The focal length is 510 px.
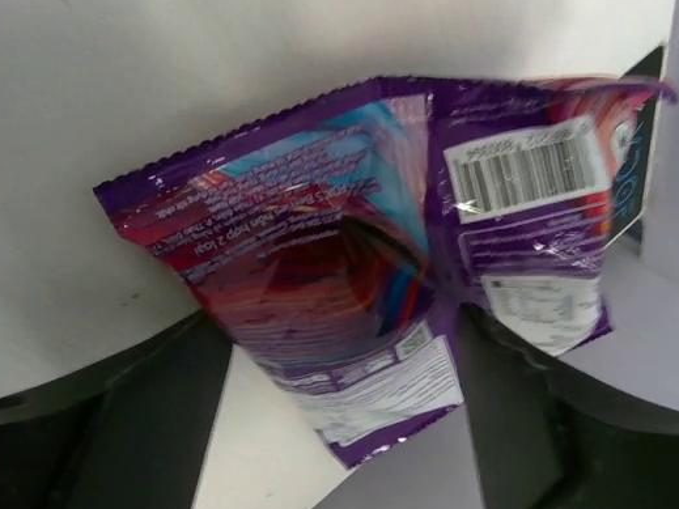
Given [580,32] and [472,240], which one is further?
[580,32]

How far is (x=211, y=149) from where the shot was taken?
0.104 m

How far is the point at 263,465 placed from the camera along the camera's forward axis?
208 mm

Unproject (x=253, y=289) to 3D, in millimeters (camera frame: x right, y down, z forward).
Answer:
(-20, 8, 123)

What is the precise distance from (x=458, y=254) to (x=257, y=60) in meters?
0.063

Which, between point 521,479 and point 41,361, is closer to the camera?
point 521,479

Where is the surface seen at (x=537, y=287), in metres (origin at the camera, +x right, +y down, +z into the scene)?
(0.048, 0.008, 0.123)

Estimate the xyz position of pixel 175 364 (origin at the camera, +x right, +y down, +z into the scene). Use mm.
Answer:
(-32, 22, 103)

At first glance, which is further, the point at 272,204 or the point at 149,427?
the point at 272,204

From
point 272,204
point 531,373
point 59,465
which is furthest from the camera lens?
point 272,204

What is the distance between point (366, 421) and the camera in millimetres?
163

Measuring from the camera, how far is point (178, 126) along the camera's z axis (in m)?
0.111

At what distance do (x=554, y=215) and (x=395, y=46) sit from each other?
58 millimetres

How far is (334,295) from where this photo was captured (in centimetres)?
12.7

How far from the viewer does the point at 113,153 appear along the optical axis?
0.352 ft

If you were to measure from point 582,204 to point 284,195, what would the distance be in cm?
6.4

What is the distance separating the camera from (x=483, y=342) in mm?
109

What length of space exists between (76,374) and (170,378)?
0.053 ft

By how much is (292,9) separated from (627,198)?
0.223 meters

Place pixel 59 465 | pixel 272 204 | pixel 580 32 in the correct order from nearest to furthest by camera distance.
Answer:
1. pixel 59 465
2. pixel 272 204
3. pixel 580 32

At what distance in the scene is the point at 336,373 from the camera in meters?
0.142

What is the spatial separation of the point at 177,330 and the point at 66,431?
4.9 centimetres

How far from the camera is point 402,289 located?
131mm
